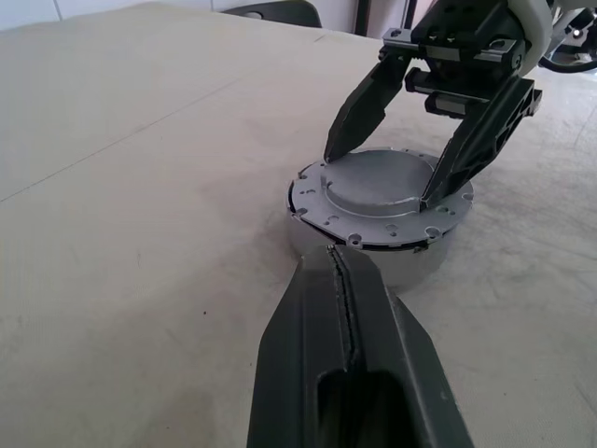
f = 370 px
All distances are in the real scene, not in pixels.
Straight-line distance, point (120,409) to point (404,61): 22.3 cm.
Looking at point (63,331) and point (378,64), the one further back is point (378,64).
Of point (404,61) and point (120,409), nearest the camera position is point (120,409).
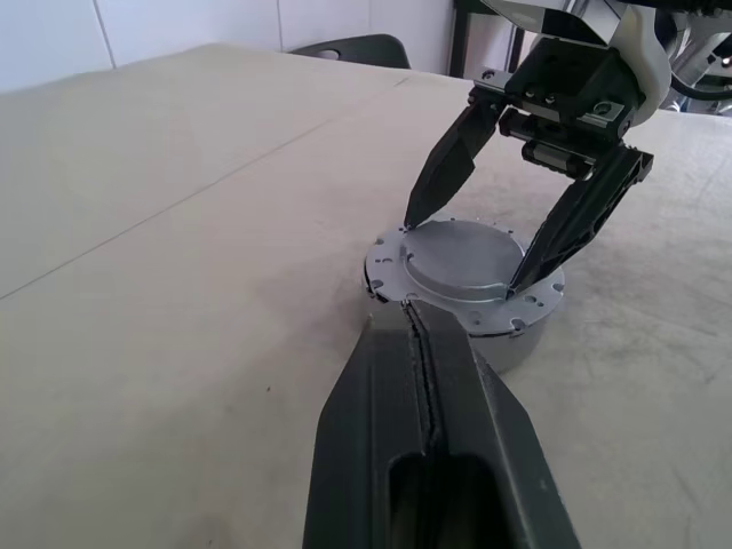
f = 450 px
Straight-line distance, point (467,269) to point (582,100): 8.5 cm.
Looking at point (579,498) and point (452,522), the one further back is point (579,498).
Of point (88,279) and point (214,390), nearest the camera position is point (214,390).
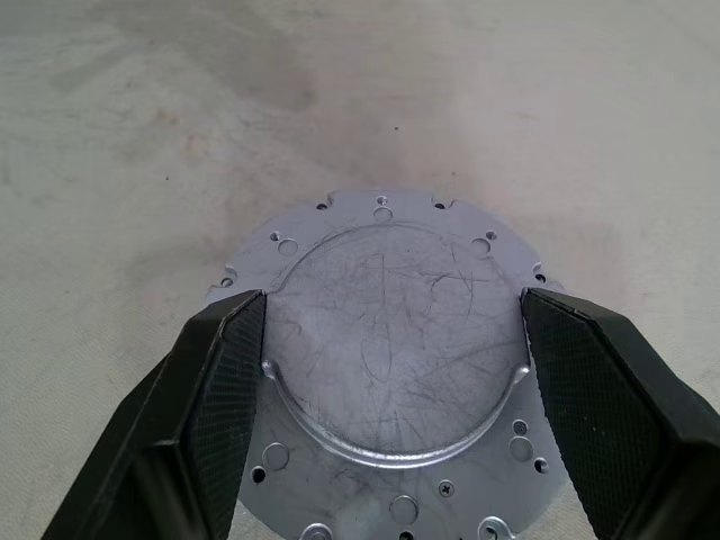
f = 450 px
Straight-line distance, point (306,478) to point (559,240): 8.3 cm.
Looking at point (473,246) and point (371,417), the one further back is point (473,246).
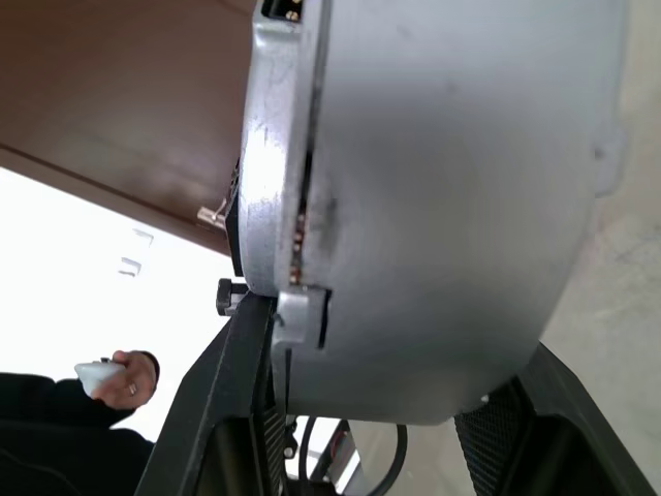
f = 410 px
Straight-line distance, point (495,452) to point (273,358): 4.1 cm.
